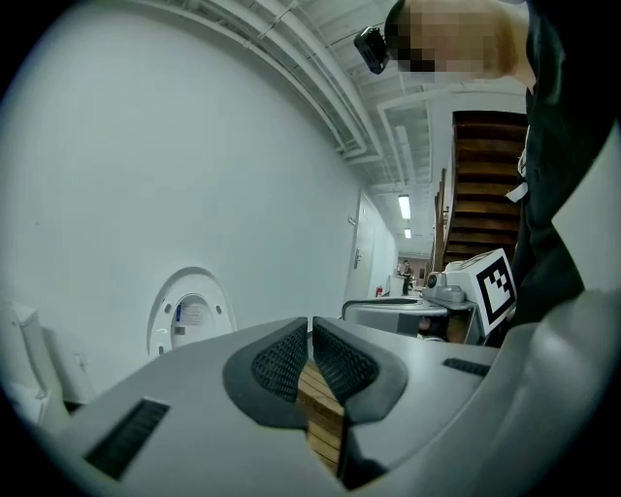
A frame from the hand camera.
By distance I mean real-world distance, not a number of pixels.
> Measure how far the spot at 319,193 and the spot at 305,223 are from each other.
As the crow flies, the spot at 319,193 to the spot at 305,223 is 39 cm.
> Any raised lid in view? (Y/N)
Y
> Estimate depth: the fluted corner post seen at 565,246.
I don't see any fluted corner post in this image.
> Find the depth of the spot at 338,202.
The distance between the camera and the spot at 338,202 comes out to 172 cm.
